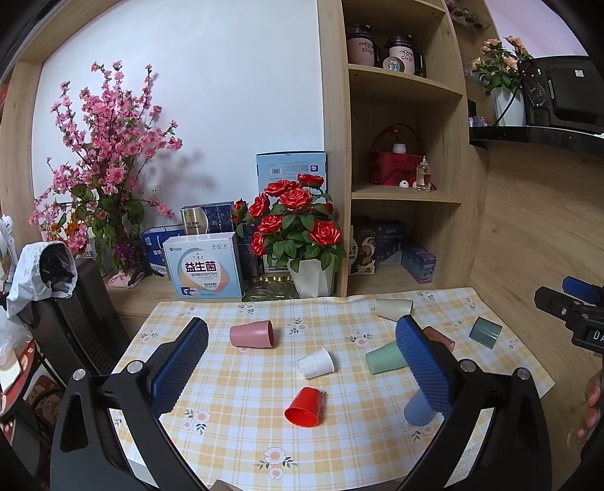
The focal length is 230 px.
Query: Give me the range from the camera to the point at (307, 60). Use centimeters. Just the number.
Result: 74.2
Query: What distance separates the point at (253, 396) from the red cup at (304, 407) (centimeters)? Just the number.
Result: 13.9
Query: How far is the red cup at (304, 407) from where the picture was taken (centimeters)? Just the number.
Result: 33.9
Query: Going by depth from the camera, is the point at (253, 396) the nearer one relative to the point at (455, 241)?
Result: yes
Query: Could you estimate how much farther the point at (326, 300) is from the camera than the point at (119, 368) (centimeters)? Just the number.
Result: 31.6
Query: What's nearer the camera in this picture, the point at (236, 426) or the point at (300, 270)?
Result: point at (236, 426)
